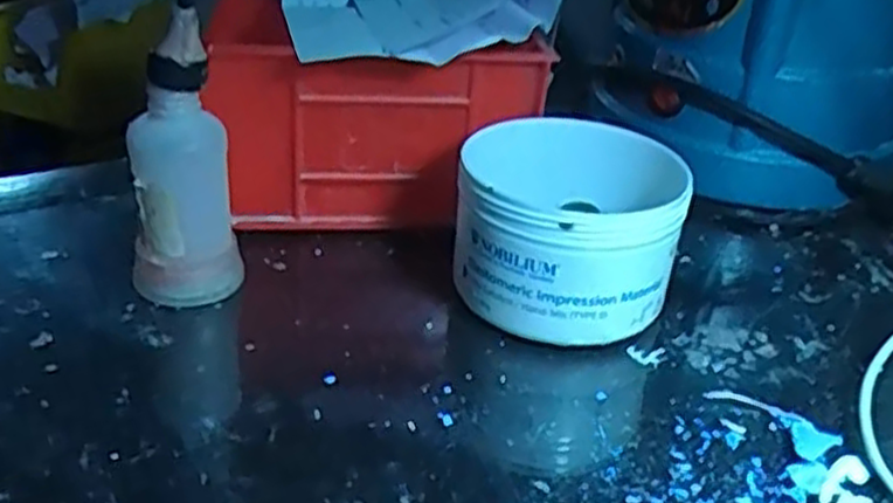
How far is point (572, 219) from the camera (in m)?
0.34
